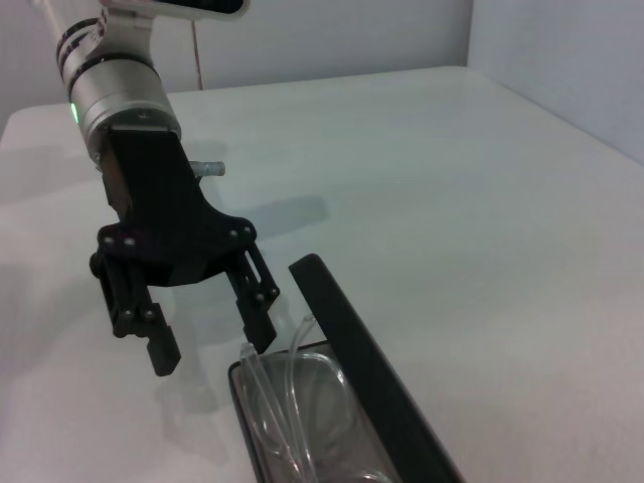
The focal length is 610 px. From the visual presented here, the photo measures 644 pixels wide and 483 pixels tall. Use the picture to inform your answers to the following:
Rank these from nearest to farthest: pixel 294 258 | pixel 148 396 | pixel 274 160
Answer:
pixel 148 396, pixel 294 258, pixel 274 160

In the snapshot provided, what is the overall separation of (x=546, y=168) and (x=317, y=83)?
13.26 inches

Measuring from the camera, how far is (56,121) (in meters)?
0.68

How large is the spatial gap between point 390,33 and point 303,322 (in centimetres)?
55.3

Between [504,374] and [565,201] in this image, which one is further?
[565,201]

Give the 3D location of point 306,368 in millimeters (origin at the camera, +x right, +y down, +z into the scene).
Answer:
(-13, 75, 363)

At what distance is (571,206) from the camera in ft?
1.75

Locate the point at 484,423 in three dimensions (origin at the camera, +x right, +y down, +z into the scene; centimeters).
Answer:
(8.4, 9.7, 33.2)

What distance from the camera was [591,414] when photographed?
0.34 metres

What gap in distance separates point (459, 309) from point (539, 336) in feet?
0.17

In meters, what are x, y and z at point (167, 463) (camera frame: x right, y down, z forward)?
(-0.081, 0.110, 0.307)

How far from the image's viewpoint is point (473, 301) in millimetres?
417

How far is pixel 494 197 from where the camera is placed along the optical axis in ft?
1.78

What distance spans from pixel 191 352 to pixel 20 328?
11.4cm

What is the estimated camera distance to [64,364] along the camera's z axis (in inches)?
14.29

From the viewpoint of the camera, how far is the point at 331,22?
799 mm

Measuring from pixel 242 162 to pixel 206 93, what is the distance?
219 mm

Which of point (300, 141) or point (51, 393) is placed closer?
point (51, 393)

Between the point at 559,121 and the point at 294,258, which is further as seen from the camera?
the point at 559,121

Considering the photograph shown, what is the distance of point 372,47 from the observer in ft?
2.72

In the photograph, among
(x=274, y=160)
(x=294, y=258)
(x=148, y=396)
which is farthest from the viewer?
(x=274, y=160)

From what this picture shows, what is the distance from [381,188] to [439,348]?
0.680 ft

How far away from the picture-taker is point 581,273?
0.45m
